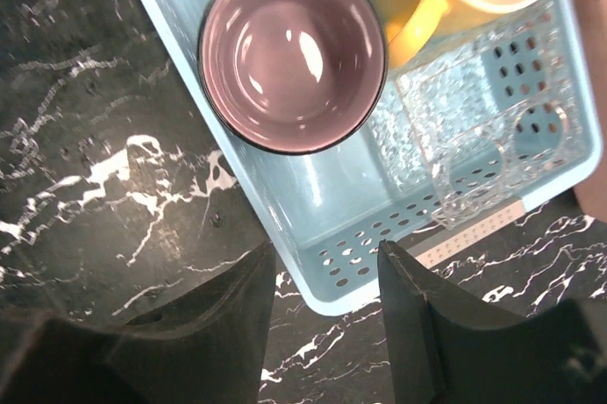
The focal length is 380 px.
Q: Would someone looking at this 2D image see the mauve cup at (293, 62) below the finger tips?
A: No
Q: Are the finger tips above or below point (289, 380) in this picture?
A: Above
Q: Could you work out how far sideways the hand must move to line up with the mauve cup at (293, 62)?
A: 0.6 inches left
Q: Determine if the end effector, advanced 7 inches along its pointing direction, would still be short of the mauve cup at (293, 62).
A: No
